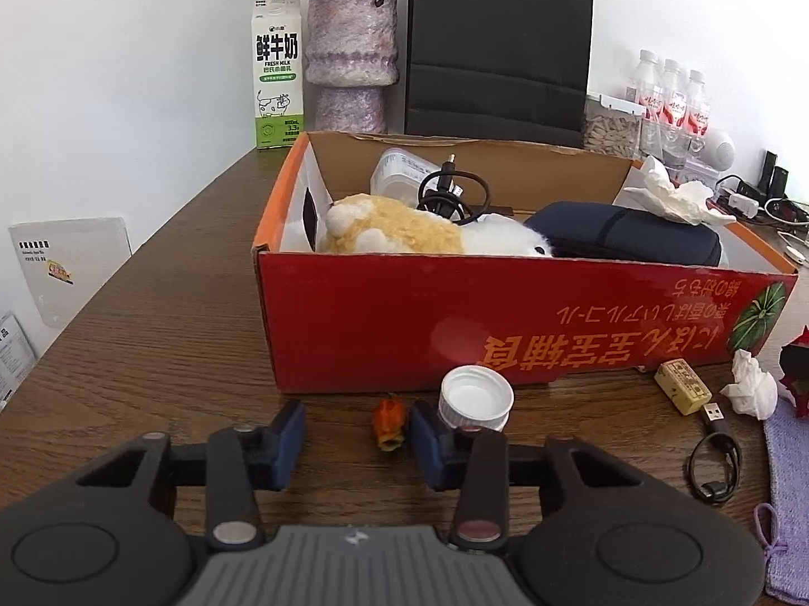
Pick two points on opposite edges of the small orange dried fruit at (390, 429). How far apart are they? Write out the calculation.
Physical size ≈ 2.2 cm
Edges: (390, 398), (390, 452)
Size in pixels = 452 − 398 = 54 px
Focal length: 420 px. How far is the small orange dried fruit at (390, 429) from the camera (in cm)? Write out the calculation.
Depth = focal length × physical size ÷ size in pixels = 420 × 2.2 ÷ 54 = 17.1 cm
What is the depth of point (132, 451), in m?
0.084
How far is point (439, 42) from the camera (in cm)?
47.4
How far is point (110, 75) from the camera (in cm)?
61.0
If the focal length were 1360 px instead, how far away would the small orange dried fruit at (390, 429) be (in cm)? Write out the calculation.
Depth = focal length × physical size ÷ size in pixels = 1360 × 2.2 ÷ 54 = 55.4 cm
